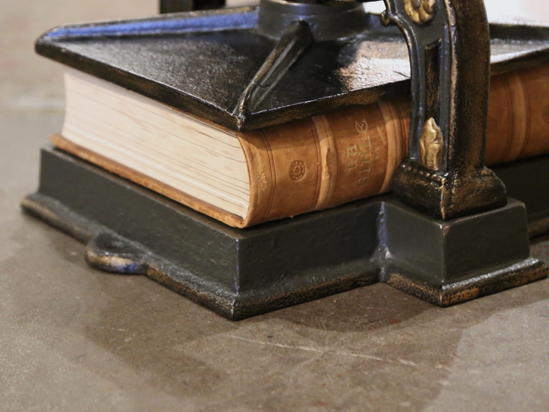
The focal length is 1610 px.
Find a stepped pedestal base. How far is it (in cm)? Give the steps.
Location: (283, 246)
Endpoints: (26, 211), (547, 269)
Apparent size = √((547 − 26)² + (269 − 211)²) = 524 px
Actual size ≈ 38.9 cm
Distance from the camera = focal length × actual size ÷ apparent size = 1610 × 38.9 ÷ 524 = 119.5 cm
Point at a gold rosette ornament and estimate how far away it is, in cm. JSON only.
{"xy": [419, 0], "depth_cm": 116.3}
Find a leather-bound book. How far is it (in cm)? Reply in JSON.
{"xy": [308, 143], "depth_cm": 116.8}
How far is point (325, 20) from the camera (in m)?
1.271
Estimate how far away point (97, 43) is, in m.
1.295
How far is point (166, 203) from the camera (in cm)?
121.3
